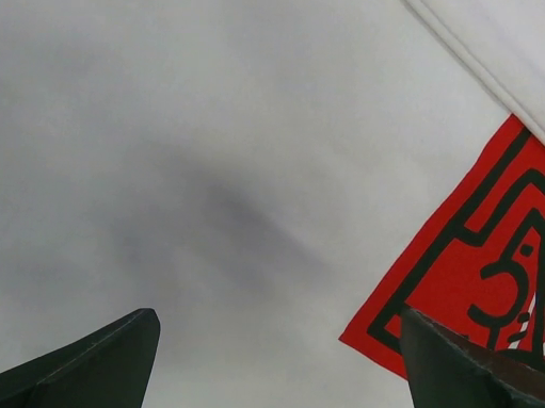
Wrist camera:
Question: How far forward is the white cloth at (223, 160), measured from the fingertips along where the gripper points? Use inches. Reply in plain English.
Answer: The axial distance from the jaws to the white cloth at (223, 160) is 2.3 inches.

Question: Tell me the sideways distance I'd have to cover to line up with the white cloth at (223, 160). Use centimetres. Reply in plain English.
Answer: The horizontal offset in the image from the tool tip to the white cloth at (223, 160) is 2.2 centimetres to the left.

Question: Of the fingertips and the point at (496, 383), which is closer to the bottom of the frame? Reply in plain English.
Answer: The point at (496, 383) is nearer the bottom of the frame than the fingertips.

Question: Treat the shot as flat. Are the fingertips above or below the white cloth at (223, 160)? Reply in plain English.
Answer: The fingertips appear below the white cloth at (223, 160) in the shot.

